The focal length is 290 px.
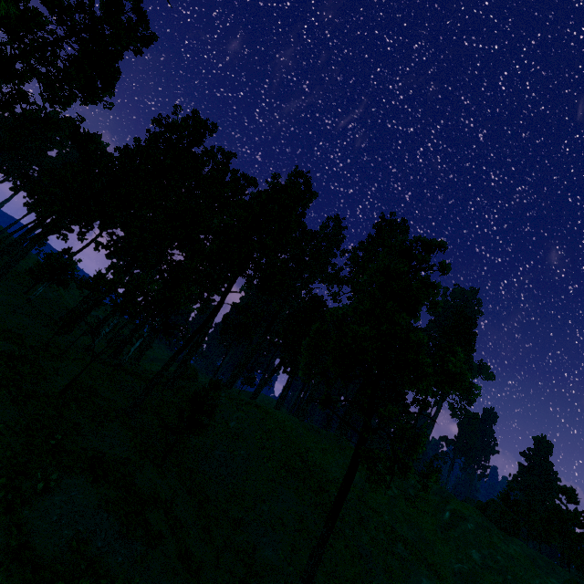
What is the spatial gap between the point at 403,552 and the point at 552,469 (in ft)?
236

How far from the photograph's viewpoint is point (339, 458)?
3656cm

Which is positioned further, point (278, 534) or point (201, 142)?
point (201, 142)

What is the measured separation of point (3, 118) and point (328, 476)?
99126 mm

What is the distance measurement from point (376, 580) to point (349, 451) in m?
17.3

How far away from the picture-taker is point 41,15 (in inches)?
1027

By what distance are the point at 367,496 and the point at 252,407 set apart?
1572cm

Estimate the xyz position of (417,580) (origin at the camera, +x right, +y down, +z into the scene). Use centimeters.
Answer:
(992, 2284, 2309)

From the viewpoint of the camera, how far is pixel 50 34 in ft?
96.7

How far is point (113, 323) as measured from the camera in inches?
1415

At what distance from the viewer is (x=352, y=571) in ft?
69.5

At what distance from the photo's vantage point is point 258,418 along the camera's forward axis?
105 ft

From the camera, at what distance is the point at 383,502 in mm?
32375

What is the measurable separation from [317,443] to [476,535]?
63.2 feet

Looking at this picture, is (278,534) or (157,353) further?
(157,353)

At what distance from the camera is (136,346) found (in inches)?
1270

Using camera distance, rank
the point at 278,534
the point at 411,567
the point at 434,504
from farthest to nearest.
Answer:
the point at 434,504 → the point at 411,567 → the point at 278,534

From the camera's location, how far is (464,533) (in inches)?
1259

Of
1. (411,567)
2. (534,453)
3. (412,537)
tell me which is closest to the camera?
(411,567)

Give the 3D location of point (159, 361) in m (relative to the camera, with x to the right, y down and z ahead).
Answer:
(-28.93, 15.21, 63.62)

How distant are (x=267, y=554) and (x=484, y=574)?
24.1 meters

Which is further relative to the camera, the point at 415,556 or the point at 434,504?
the point at 434,504

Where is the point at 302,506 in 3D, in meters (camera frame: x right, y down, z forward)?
(0.87, 17.80, 24.19)
